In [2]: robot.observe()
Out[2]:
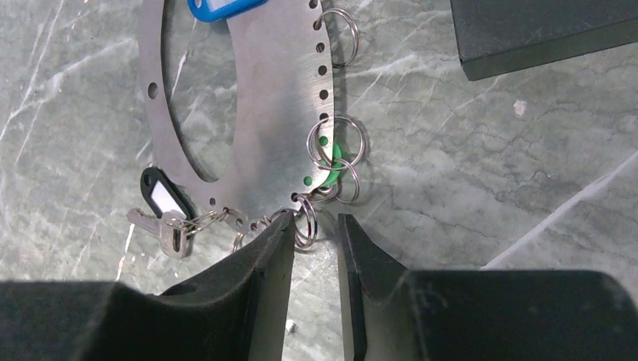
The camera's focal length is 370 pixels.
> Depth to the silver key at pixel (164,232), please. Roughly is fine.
Approx. 207 millimetres.
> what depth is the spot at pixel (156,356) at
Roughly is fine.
Approx. 42 millimetres.
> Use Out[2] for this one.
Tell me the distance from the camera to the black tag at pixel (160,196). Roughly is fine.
Approx. 206 millimetres.
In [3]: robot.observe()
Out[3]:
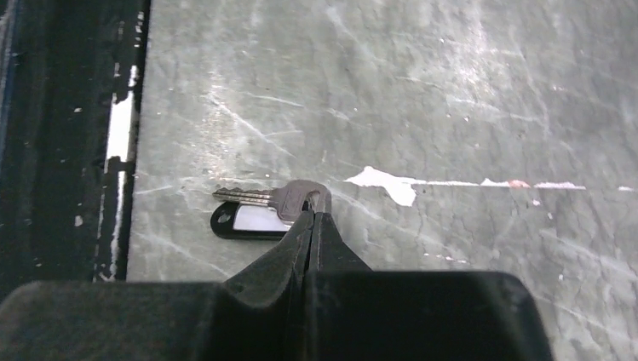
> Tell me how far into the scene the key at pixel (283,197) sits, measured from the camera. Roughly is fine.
Approx. 175 millimetres.
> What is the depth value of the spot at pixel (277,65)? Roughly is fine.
Approx. 184 millimetres.
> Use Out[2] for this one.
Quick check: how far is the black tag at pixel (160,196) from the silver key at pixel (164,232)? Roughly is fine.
Approx. 20 millimetres.
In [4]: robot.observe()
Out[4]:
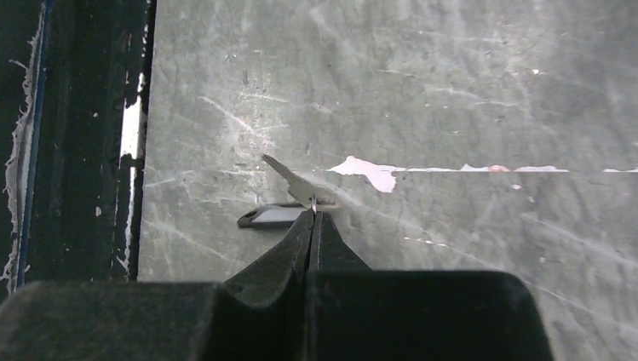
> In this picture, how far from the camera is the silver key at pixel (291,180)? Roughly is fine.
Approx. 191 millimetres.
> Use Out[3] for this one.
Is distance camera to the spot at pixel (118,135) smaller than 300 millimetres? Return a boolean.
True
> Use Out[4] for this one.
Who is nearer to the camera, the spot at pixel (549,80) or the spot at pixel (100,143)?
The spot at pixel (549,80).
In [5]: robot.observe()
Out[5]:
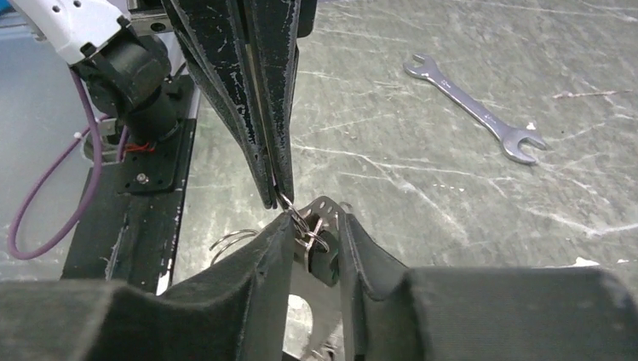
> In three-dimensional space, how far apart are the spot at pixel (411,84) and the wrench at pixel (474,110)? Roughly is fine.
Approx. 93 millimetres.
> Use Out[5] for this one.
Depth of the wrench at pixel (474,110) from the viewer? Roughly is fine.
Approx. 473 millimetres.
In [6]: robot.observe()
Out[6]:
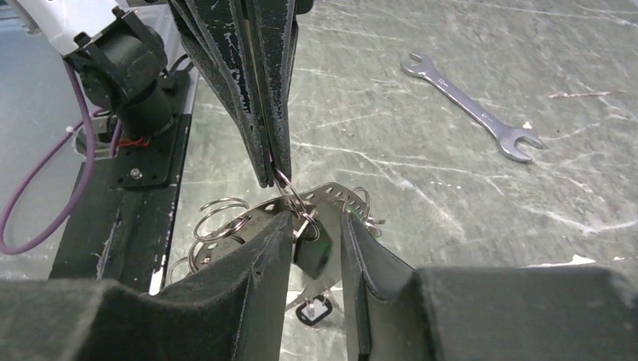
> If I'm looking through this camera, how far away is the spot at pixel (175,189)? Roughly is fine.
Approx. 440 millimetres.
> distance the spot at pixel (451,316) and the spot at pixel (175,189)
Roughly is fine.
Approx. 447 millimetres.
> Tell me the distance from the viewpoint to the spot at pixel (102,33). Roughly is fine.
Approx. 360 millimetres.
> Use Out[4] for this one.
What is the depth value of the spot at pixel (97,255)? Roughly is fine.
Approx. 202 millimetres.
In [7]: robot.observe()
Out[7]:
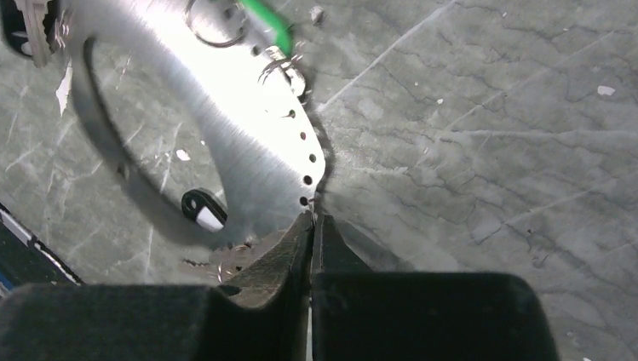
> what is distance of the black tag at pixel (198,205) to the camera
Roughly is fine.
Approx. 188 millimetres.
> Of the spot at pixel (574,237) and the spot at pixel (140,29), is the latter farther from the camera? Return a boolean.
True
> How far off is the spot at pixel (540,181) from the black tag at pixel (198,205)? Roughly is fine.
Approx. 151 millimetres.
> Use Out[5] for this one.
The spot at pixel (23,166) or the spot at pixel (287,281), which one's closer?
The spot at pixel (287,281).
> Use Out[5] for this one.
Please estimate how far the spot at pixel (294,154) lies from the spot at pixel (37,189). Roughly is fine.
Approx. 322 millimetres.
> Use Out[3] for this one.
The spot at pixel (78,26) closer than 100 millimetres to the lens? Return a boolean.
False
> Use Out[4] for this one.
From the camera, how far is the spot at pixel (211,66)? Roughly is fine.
Approx. 204 millimetres.
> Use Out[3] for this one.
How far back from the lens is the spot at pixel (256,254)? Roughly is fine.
Approx. 175 millimetres.
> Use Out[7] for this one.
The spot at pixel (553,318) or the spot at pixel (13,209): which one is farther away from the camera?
The spot at pixel (13,209).
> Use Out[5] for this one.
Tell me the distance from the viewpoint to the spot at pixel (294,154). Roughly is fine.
Approx. 465 millimetres.
